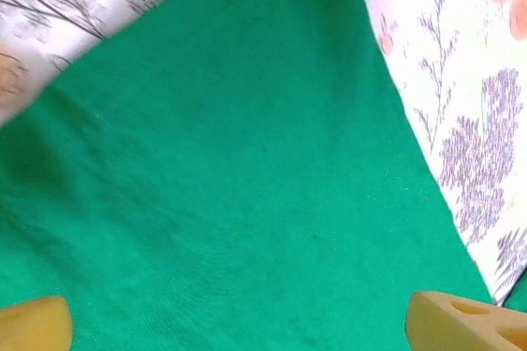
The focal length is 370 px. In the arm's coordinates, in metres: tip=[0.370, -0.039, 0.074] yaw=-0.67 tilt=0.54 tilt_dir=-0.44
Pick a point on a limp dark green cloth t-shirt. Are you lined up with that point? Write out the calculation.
Limp dark green cloth t-shirt: at (218, 183)
Going straight down, the gripper lands at: (160, 224)
Gap right in the image: about 0.026 m
Gap up in the image: about 0.013 m
Image right, in the arm's axes = (cos(yaw), sin(yaw)) = (cos(-0.67), sin(-0.67)) = (0.784, -0.621)
Image up, in the arm's axes = (-sin(yaw), cos(yaw)) = (0.621, 0.784)
Move = gap right * image right + gap up * image up = 0.026 * (0.784, -0.621) + 0.013 * (0.621, 0.784) = (0.028, -0.006) m
Target = tip + move = (0.370, -0.039) + (0.028, -0.006) = (0.398, -0.045) m
Distance to move = sqrt(0.028^2 + (-0.006)^2) = 0.029 m
Lined up (within 0.02 m)? 0.029 >= 0.02, so no
